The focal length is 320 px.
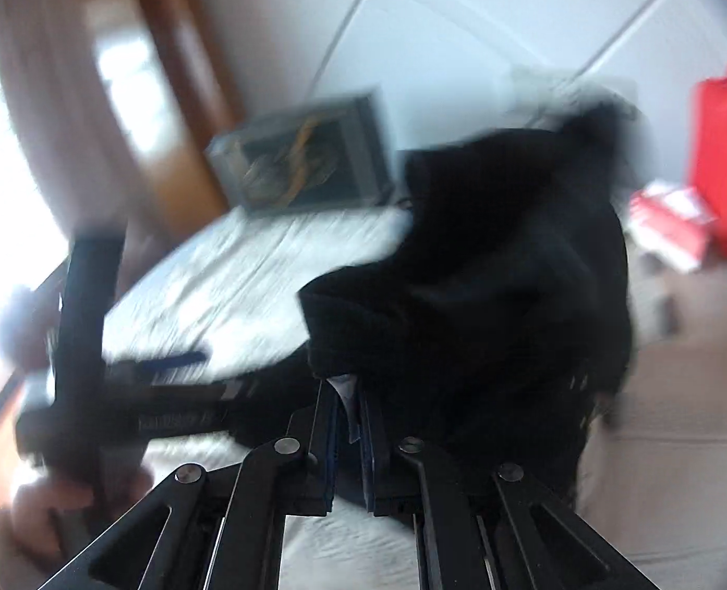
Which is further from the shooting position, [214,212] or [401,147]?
[214,212]

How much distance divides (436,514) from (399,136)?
727mm

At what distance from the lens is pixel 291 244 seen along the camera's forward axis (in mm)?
473

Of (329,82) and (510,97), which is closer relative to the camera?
(510,97)

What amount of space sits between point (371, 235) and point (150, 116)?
2.563 feet

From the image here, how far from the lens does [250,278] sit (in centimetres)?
43.0

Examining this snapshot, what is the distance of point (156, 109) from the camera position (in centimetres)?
63.8

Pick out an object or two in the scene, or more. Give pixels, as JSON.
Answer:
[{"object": "black garment", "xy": [485, 275]}]

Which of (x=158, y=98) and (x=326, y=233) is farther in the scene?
(x=158, y=98)

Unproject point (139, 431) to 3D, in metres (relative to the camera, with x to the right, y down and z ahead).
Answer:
(-0.099, 0.061, 0.108)

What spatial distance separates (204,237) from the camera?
1.954 feet

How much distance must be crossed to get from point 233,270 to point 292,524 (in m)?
0.374

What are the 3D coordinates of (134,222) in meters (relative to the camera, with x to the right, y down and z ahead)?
(-0.980, -0.318, 1.102)

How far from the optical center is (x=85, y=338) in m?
0.099

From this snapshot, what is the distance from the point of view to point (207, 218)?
86.8 cm

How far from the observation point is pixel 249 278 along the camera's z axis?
431 millimetres

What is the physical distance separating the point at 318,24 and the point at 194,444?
31.12 inches

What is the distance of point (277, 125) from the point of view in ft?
1.414
